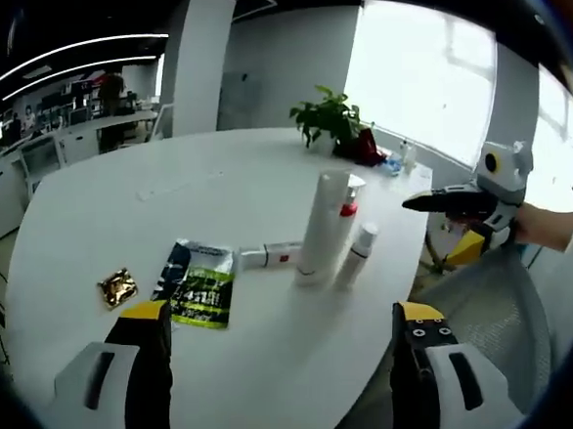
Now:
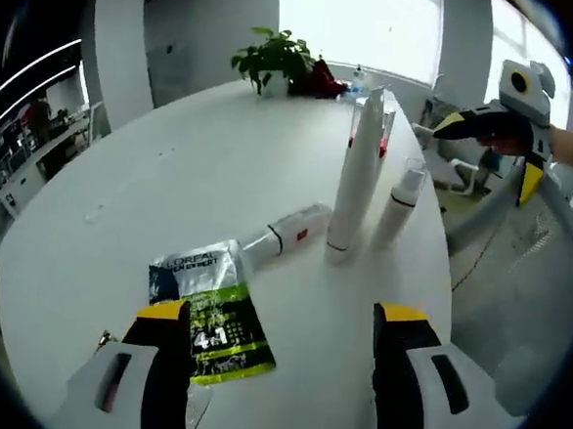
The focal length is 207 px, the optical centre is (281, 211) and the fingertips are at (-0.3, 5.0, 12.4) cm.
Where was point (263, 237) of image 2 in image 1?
[258, 251]
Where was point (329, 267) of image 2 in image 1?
[296, 288]
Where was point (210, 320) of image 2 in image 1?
[202, 285]
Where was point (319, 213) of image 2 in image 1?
[299, 247]
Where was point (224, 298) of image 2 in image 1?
[216, 277]
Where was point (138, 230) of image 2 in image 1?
[176, 218]
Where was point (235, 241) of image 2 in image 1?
[238, 247]
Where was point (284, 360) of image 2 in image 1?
[239, 328]
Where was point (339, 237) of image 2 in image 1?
[303, 264]
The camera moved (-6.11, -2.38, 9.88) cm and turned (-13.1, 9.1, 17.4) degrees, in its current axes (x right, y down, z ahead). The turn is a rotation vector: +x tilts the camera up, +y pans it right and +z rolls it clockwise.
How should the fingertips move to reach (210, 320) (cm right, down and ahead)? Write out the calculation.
In image 1: (202, 285)
Lens distortion: noticeable, but triangulation still works here
Corrected for the turn = (202, 285) rotated by (13.1, -9.1, -17.4) degrees = (188, 263)
Shift in y = 263 − 320 = -57 px
Pixels from centre = 263 − 211 = 52 px
Depth = (focal length × move down − pixels from centre × move ahead) ÷ shift = (207 × (-2.38) − 52 × 9.88) ÷ (-57) = (-492.66 − 513.76) ÷ (-57) = -1006.42 ÷ (-57) = 17.7 cm
Right of the camera ≈ -7.1 cm
Down from the camera ≈ 10.8 cm
Offset = (right, down, depth) − fingertips = (-7.1, 10.8, 17.7) − (-0.3, 5.0, 12.4) = (-6.8, 5.8, 5.3) cm
Between the fingers? no
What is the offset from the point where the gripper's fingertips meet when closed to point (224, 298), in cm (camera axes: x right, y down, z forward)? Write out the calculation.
In image 1: (216, 277)
Lens distortion: small
Corrected for the turn = (216, 277) rotated by (13.1, -9.1, -17.4) degrees = (199, 251)
Shift in y = 251 − 298 = -47 px
Pixels from centre = 251 − 211 = 40 px
Depth = (focal length × move down − pixels from centre × move ahead) ÷ shift = (207 × (-2.38) − 40 × 9.88) ÷ (-47) = (-492.66 − 395.2) ÷ (-47) = -887.86 ÷ (-47) = 18.9 cm
Right of the camera ≈ -5.7 cm
Down from the camera ≈ 8.7 cm
Offset = (right, down, depth) − fingertips = (-5.7, 8.7, 18.9) − (-0.3, 5.0, 12.4) = (-5.4, 3.7, 6.5) cm
Between the fingers? no
